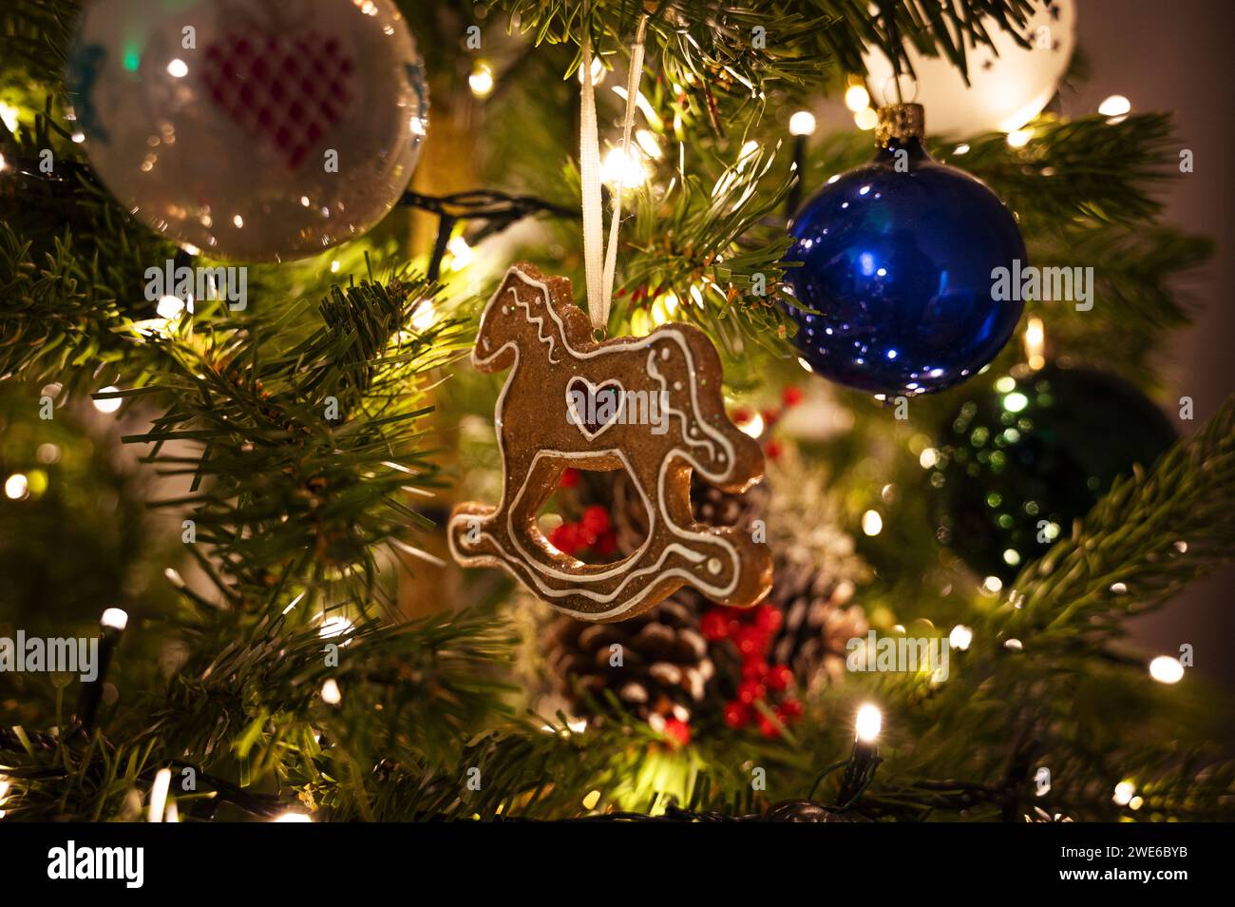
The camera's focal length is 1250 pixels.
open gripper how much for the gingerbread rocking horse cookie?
88 mm
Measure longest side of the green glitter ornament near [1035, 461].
77 mm
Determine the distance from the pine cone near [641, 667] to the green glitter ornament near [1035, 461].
138 mm
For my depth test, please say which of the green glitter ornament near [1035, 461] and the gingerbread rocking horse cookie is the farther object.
the green glitter ornament
